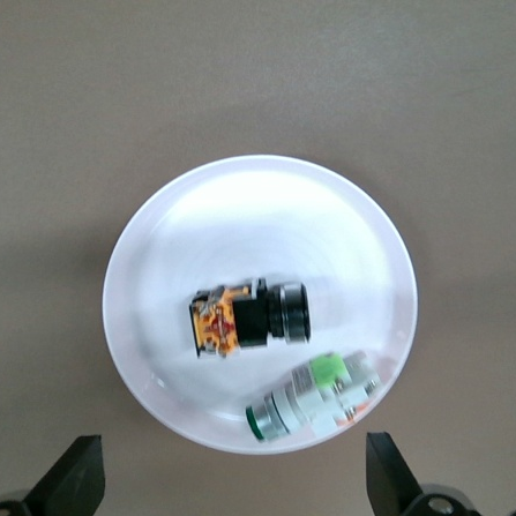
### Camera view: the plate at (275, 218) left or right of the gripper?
right

